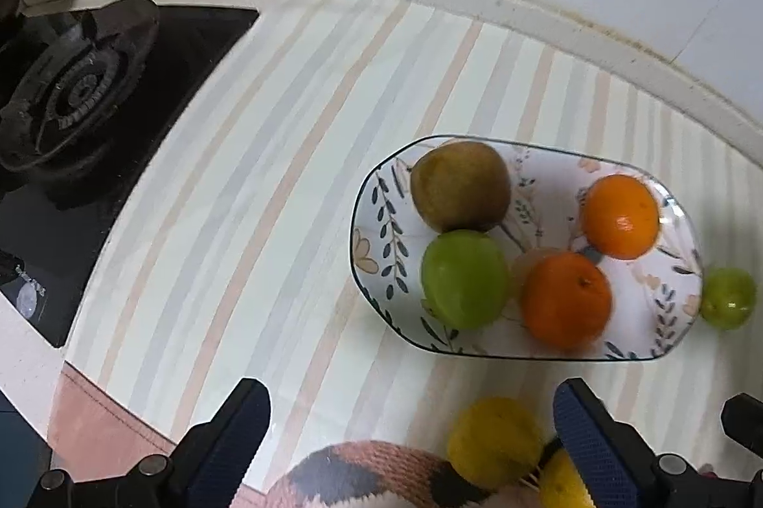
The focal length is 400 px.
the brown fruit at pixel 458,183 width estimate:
6.2 centimetres
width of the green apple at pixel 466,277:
5.2 centimetres
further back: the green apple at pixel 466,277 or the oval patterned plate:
the oval patterned plate
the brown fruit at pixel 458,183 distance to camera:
23.0 centimetres
